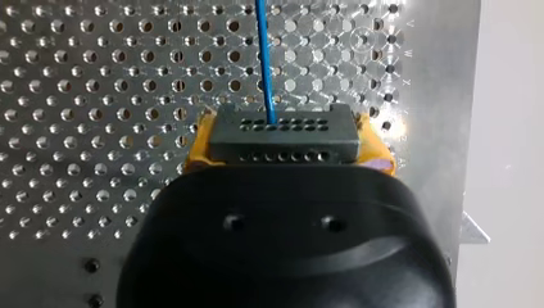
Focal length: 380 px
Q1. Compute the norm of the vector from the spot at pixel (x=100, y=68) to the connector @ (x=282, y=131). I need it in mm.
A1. Approximately 207 millimetres.

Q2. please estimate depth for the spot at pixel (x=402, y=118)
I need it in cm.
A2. Approximately 28.2 centimetres.

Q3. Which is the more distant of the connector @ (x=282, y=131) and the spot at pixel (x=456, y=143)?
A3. The spot at pixel (x=456, y=143).

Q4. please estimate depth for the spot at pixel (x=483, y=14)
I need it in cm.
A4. Approximately 27.7 centimetres.

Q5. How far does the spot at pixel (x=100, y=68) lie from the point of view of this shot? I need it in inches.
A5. Approximately 10.7 inches.

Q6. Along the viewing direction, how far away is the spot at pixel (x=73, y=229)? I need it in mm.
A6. Approximately 292 millimetres.

